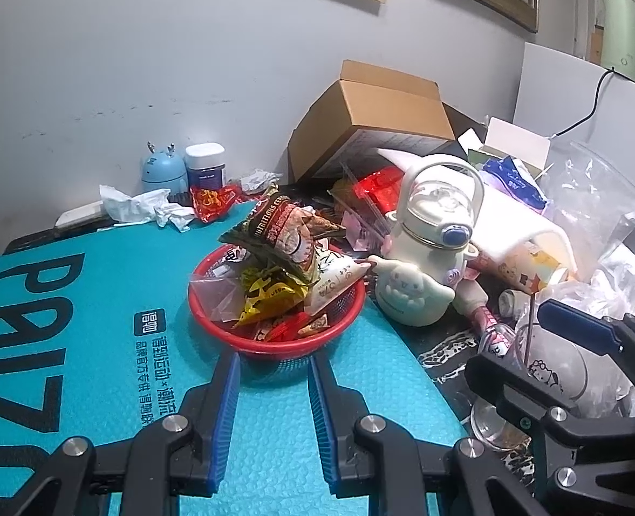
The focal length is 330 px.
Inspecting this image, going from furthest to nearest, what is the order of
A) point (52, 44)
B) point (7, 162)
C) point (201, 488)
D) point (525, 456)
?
point (7, 162), point (52, 44), point (525, 456), point (201, 488)

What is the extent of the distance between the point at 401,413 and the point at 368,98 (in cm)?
43.7

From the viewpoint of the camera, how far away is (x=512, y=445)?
9.88 inches

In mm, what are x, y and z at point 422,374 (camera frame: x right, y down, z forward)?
(111, 117, 315)

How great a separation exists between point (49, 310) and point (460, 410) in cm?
50.4

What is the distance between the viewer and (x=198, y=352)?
0.316m

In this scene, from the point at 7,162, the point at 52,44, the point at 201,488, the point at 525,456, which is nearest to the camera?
the point at 201,488

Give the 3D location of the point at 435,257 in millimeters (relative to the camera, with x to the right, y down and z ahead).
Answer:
(120, -2, 321)

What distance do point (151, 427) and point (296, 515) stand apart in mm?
204

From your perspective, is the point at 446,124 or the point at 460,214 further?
the point at 446,124

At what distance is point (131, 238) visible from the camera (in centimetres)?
46.5

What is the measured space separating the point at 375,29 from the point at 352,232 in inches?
18.30

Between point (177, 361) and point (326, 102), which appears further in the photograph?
point (326, 102)

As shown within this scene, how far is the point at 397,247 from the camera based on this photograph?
34.3cm

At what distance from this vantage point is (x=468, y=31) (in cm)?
66.3

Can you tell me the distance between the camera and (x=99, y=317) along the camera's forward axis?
331 mm

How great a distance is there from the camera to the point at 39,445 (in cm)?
18.8

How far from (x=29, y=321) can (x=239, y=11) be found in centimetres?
59.8

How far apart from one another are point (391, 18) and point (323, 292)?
2.098 feet

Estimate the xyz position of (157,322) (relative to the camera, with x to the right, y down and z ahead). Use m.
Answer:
(-0.182, 0.073, 0.342)

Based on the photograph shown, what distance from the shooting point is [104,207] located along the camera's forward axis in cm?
47.0

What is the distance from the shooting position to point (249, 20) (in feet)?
1.571

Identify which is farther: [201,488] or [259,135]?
[259,135]
